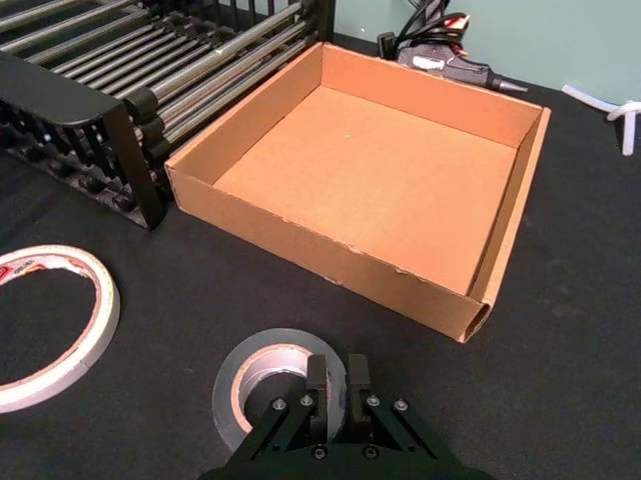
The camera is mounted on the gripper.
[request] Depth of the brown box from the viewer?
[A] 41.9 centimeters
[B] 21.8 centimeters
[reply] [B] 21.8 centimeters
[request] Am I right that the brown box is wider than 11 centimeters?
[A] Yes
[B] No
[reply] [A] Yes
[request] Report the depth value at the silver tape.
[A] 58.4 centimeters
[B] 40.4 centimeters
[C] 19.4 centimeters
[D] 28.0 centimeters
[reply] [C] 19.4 centimeters
